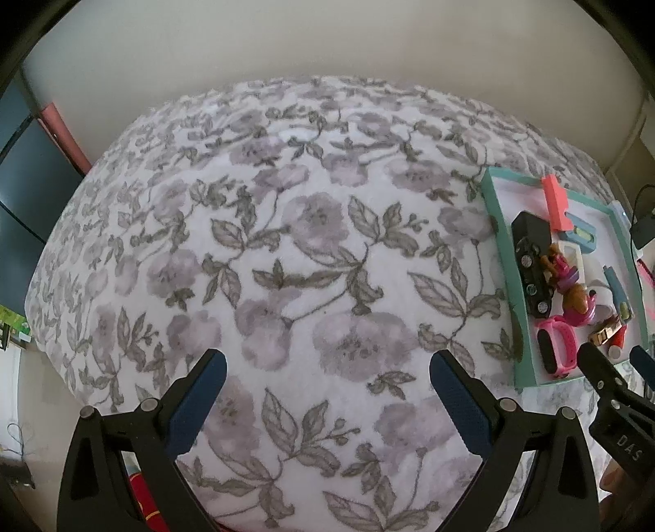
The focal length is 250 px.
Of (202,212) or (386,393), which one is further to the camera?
(202,212)

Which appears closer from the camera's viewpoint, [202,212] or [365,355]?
[365,355]

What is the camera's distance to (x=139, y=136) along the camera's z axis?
412 mm

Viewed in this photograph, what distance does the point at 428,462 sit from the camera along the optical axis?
5.76 inches

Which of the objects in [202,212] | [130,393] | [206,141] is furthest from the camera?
[206,141]

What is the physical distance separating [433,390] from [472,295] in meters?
0.09

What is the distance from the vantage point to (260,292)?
0.22 metres

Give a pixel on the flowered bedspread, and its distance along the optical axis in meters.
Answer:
(287,246), 0.233 meters

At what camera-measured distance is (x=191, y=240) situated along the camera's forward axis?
248mm

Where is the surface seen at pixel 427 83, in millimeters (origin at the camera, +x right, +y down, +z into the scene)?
(202, -397, 356)

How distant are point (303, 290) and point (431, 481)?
0.20m

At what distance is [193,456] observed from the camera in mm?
158

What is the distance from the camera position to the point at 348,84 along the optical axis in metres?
0.37

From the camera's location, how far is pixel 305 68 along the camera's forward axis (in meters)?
0.40

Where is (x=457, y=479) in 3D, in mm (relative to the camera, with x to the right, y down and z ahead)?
(106, 160, 135)

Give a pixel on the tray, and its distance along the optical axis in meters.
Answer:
(511, 287), 0.183 meters

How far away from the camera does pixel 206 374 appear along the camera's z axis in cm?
8.8

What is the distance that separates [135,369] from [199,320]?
3.92 inches

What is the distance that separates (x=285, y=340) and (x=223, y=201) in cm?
17.8
